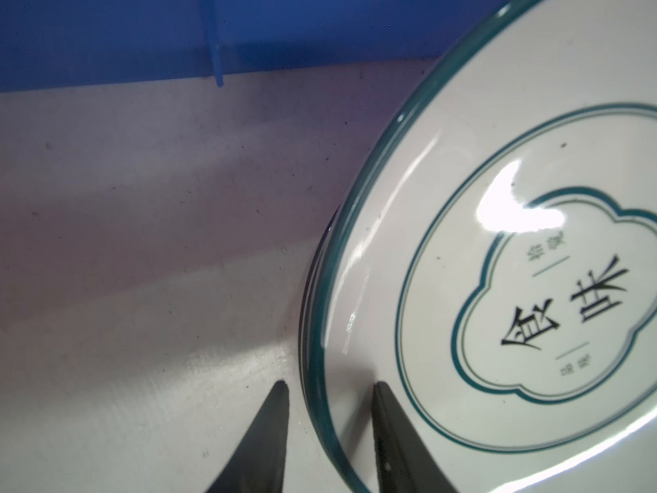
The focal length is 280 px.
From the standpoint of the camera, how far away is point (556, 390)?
0.125 metres

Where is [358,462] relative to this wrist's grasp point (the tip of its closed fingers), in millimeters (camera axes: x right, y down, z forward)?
(11, 21, 3)

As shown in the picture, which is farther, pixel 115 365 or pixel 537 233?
pixel 115 365

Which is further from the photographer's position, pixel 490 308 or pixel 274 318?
pixel 274 318

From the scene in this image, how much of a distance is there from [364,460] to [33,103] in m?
0.170

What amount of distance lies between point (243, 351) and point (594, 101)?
0.159 metres

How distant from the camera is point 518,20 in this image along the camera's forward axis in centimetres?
6.5

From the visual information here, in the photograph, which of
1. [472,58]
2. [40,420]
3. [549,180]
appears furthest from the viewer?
[40,420]

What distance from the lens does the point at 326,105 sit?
0.132m

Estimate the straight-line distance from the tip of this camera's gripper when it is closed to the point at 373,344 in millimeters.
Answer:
25

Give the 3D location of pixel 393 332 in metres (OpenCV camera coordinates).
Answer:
(0.022, 0.027, 0.094)

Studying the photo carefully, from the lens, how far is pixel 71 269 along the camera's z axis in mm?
110

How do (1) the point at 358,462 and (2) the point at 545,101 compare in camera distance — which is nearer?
(2) the point at 545,101

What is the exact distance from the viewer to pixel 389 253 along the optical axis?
83 millimetres

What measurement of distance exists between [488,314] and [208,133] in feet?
0.436

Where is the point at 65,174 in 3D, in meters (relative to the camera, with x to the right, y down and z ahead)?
(-0.101, -0.026, 0.105)

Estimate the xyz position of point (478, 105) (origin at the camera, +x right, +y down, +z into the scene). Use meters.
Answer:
(0.040, -0.036, 0.074)

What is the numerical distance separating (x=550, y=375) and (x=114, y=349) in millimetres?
189

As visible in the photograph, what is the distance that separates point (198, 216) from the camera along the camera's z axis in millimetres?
122

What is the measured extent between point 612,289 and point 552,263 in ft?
0.104

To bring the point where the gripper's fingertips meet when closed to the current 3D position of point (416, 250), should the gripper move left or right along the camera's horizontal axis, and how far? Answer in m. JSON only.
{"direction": "right", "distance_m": 0.028}

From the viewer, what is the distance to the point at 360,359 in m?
0.090

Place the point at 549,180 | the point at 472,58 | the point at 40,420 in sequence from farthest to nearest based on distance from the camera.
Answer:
the point at 40,420 → the point at 549,180 → the point at 472,58

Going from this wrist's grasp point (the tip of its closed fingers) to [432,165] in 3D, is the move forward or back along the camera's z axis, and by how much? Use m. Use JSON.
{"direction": "back", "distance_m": 0.017}

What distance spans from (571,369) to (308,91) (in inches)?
6.52

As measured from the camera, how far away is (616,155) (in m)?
0.089

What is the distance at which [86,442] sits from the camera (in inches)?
4.74
